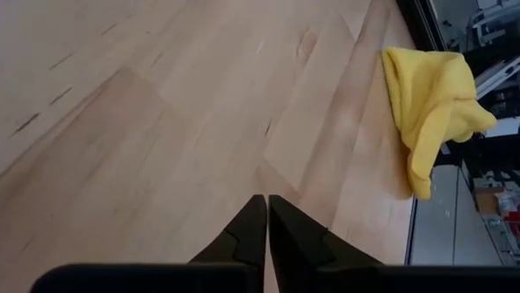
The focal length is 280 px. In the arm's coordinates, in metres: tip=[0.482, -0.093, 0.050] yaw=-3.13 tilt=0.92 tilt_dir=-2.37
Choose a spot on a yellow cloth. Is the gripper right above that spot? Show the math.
Yellow cloth: pixel (439, 114)
Going straight down, the gripper lands at: (195, 213)
Gap right in the image ≈ 0.277 m
Gap up in the image ≈ 0.114 m
Image right, in the arm's axes = (cos(yaw), sin(yaw)) = (cos(-3.13), sin(-3.13)) = (-1.000, -0.012)
Image up, in the arm's axes = (-sin(yaw), cos(yaw)) = (0.012, -1.000)
Move = gap right * image right + gap up * image up = 0.277 * (-1.000, -0.012) + 0.114 * (0.012, -1.000) = (-0.276, -0.117) m
Target = tip + move = (0.482, -0.093) + (-0.276, -0.117) = (0.206, -0.210) m
Distance to move = sqrt((-0.276)^2 + (-0.117)^2) = 0.300 m
Lined up (within 0.02 m)? 0.300 >= 0.02, so no
